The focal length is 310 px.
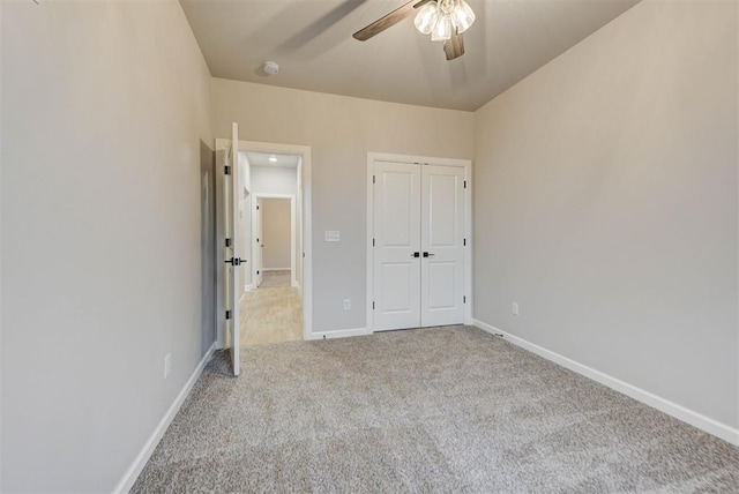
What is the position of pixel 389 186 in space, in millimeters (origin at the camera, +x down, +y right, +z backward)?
(-694, 231, -3523)

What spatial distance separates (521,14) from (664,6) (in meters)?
0.82

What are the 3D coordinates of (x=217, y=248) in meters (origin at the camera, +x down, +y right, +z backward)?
(0.02, -1.48, -3.00)

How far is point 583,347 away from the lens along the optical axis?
8.07 ft

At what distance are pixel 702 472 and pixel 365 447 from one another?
63.3 inches

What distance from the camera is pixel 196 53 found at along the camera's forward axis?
2430 millimetres

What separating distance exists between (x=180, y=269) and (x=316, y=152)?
181 centimetres

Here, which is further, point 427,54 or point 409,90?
point 409,90

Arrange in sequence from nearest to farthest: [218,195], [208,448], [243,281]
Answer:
[208,448], [218,195], [243,281]

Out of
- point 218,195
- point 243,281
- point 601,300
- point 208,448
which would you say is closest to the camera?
point 208,448

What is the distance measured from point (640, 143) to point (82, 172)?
9.85ft

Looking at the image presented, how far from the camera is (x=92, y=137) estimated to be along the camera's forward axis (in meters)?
1.12

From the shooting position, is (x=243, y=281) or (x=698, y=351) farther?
(x=243, y=281)

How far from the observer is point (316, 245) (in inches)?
129

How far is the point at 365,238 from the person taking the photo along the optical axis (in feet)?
11.3

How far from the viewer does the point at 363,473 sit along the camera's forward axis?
1.45 m

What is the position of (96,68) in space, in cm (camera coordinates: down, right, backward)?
(-66, -101, -114)

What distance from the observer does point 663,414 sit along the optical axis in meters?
1.91

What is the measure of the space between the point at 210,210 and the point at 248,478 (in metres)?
2.24

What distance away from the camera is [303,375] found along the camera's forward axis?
246 centimetres

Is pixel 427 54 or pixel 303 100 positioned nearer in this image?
pixel 427 54

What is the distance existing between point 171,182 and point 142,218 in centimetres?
47

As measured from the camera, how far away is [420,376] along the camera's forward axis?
244 cm
